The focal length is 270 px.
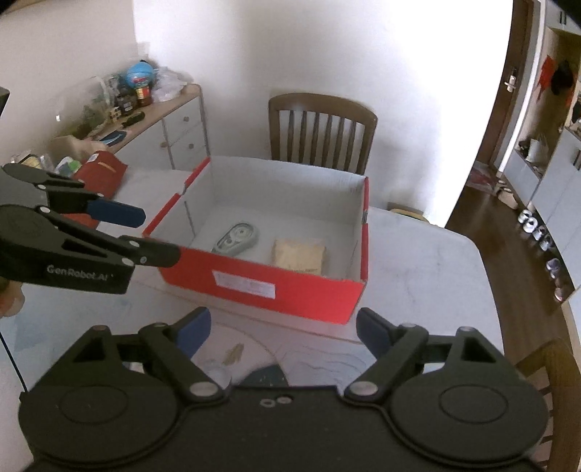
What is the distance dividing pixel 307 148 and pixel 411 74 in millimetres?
571

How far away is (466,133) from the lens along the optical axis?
2.918 feet

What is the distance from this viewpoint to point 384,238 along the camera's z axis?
46.6 centimetres

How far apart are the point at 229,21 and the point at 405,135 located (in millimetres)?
884

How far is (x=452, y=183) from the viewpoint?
42.95 inches

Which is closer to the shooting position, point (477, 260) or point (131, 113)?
point (477, 260)

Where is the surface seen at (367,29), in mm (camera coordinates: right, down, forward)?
(301, -801, 719)

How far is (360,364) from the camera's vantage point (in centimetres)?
31.4

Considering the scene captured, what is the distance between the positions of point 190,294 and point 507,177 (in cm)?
303.1

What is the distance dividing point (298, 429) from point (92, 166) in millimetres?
717

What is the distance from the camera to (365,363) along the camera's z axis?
31.5 cm

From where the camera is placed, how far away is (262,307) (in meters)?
0.365

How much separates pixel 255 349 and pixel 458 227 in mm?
1869

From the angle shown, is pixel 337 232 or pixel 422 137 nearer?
pixel 337 232

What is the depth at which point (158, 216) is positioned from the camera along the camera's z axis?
339mm

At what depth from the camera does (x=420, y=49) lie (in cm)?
71.1

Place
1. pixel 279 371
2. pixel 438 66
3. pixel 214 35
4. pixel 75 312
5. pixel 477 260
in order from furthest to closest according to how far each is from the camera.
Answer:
pixel 214 35, pixel 438 66, pixel 477 260, pixel 75 312, pixel 279 371

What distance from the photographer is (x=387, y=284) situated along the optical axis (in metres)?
0.398

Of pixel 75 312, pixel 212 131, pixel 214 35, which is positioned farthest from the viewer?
pixel 212 131

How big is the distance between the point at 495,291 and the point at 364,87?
1.399 meters

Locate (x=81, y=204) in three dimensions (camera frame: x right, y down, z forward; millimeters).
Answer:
(-155, -33, 161)

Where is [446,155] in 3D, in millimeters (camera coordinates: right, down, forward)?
(715, -408, 1003)

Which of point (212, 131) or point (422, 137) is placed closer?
point (422, 137)
